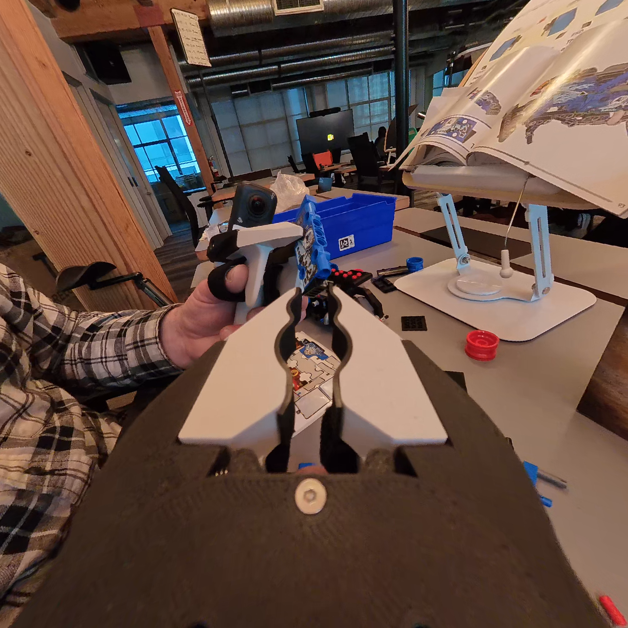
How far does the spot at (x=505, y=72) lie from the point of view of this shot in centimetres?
29
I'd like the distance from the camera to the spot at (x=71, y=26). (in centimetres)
350
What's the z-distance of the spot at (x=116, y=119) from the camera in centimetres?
471
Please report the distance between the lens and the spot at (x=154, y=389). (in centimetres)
31
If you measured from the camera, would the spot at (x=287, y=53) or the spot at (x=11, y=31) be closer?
spot at (x=11, y=31)
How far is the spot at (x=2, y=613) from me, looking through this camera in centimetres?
16
